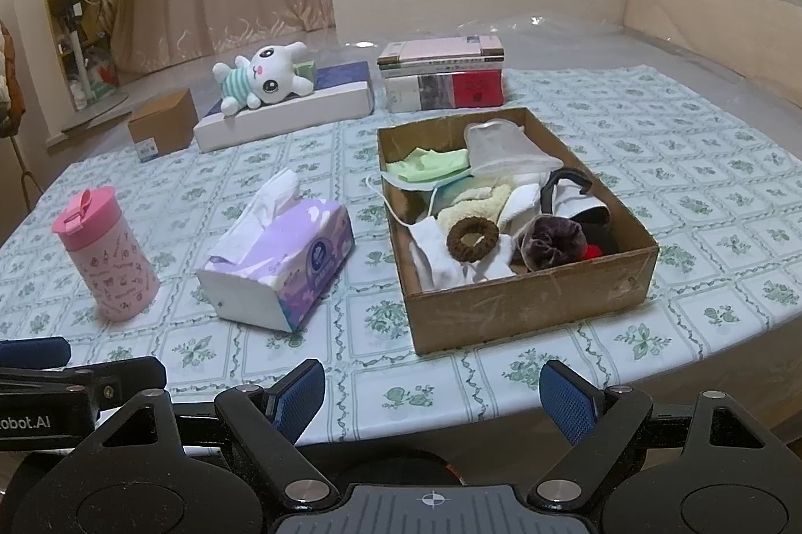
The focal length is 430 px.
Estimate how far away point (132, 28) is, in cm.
172.7
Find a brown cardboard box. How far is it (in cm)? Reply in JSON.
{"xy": [485, 311], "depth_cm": 32.8}
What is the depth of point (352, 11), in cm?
139.5
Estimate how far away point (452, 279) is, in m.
0.345
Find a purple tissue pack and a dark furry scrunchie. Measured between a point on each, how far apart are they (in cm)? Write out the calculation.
Purple tissue pack: pixel (294, 259), depth ≈ 36.0 cm
Dark furry scrunchie: pixel (473, 226), depth ≈ 38.6 cm
Gap in the image plane ≈ 15.9 cm
Depth gap = 38.6 - 36.0 = 2.6 cm
Total distance = sqrt(gap in the image plane^2 + depth gap^2) = sqrt(15.9^2 + 2.6^2) = 16.1 cm
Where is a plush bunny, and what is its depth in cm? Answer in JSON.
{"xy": [266, 81], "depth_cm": 71.1}
